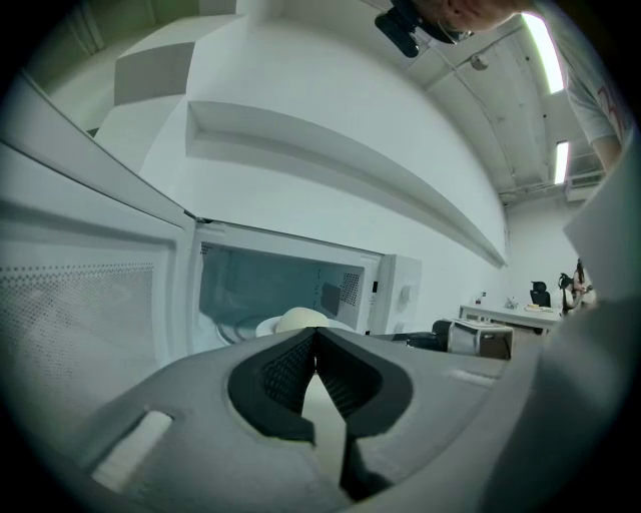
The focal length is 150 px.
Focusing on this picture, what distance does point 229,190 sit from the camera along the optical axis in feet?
1.63

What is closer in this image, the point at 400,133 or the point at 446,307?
the point at 400,133

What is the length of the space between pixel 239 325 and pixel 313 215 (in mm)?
471

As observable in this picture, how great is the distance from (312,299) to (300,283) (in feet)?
0.23

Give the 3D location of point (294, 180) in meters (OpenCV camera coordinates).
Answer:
(-0.094, -0.308, 0.586)

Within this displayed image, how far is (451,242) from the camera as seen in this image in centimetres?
102.6

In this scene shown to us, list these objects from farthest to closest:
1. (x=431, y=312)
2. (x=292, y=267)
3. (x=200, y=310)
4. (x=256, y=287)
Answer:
(x=431, y=312) > (x=292, y=267) > (x=256, y=287) > (x=200, y=310)

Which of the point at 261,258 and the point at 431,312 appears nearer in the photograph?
the point at 261,258

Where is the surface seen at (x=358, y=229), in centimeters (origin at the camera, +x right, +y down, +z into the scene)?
(18.8, -11.6, 68.2)

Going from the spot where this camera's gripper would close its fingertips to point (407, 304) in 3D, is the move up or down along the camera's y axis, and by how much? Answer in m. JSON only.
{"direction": "down", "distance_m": 0.049}

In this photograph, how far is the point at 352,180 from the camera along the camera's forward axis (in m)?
0.68

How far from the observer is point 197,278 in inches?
7.48

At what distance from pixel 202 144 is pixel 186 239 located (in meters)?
0.62

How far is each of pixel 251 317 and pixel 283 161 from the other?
601 mm

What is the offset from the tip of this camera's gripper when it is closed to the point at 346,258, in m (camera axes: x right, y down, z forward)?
(0.043, -0.048, 0.158)

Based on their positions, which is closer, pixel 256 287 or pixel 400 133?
pixel 256 287

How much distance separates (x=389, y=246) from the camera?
0.75 m

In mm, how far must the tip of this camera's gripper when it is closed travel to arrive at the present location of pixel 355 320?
201

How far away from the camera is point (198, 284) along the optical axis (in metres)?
0.20

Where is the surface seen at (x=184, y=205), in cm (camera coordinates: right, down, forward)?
(-48.9, -18.1, 43.5)

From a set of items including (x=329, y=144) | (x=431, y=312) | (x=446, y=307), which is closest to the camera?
(x=329, y=144)

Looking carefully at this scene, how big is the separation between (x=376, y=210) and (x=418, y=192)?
0.35 metres

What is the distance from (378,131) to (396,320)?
2.551 feet

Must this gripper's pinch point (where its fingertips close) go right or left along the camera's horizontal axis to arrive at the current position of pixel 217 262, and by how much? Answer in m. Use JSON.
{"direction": "left", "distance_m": 0.271}

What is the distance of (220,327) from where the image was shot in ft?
0.92

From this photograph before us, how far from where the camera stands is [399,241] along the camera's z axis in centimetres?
77.9

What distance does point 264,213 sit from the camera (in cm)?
54.1
